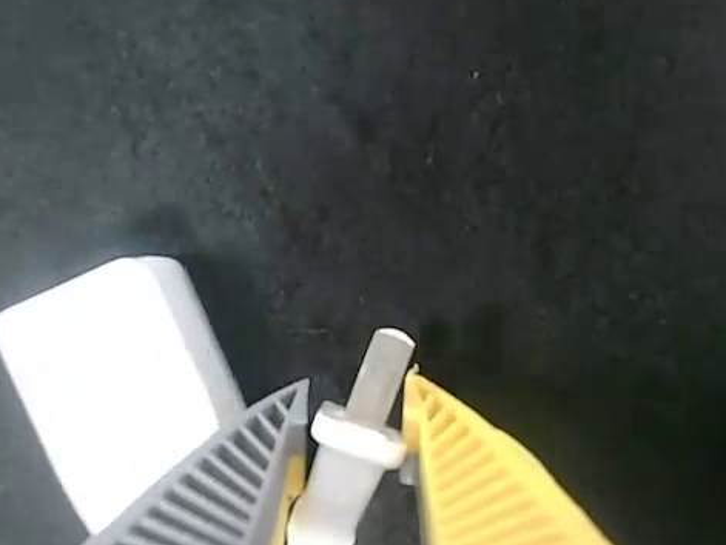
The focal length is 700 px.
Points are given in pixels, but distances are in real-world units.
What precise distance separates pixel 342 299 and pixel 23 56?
0.082 m

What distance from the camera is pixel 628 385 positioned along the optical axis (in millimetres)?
131

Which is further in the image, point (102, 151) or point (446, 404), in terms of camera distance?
point (102, 151)

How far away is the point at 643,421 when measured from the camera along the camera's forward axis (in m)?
0.131

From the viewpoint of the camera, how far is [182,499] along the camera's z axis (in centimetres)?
9.2

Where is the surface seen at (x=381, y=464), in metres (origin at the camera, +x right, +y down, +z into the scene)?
(0.003, 0.032, 0.116)

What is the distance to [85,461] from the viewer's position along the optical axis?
12.6 centimetres

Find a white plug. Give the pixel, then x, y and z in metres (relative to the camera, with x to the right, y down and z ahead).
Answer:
(350, 447), at (-0.002, 0.029, 0.115)

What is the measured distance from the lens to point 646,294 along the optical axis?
13.0 centimetres

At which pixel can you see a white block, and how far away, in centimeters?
(114, 379), 12.6 centimeters

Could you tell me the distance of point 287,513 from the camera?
10.9 cm

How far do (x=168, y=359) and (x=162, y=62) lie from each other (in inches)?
2.34

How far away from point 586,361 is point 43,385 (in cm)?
10.0

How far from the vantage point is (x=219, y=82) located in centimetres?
13.9

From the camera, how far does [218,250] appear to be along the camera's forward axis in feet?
0.464

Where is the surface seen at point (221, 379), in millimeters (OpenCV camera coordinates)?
(-27, 20, 132)

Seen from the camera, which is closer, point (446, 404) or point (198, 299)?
point (446, 404)
